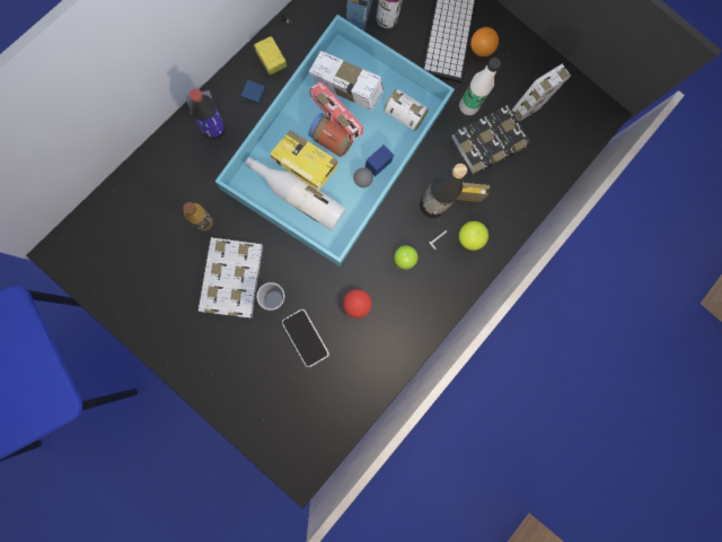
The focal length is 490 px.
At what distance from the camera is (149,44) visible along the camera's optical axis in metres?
1.14

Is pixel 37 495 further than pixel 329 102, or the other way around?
pixel 37 495

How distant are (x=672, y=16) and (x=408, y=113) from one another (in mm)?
680

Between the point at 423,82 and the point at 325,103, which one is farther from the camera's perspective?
the point at 423,82

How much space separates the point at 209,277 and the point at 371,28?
0.89 m

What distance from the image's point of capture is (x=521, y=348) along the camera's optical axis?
2006mm

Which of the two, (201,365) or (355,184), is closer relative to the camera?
(201,365)

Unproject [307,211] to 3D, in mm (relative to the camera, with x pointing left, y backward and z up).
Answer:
(146, -1343, 162)

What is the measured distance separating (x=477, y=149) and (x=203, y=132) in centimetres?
78.6

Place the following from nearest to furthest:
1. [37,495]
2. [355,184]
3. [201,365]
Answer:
[201,365]
[355,184]
[37,495]

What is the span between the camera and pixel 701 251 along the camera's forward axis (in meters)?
2.12

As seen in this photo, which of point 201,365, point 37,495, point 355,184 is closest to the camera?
point 201,365

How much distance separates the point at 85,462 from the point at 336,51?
1702 millimetres

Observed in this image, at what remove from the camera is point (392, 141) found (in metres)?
1.45

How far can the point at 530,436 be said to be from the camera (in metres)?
1.96

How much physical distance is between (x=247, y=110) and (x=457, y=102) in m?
0.62

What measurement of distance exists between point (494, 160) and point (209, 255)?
856 mm

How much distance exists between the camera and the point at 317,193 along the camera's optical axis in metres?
1.34

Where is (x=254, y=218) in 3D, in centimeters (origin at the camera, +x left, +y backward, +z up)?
(30.1, -139.1, 14.8)

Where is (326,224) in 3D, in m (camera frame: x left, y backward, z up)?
(0.094, -1.342, 0.128)

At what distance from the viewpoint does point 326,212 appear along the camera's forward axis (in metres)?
1.33

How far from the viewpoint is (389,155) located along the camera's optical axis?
1.38 metres

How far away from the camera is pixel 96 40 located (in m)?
1.01
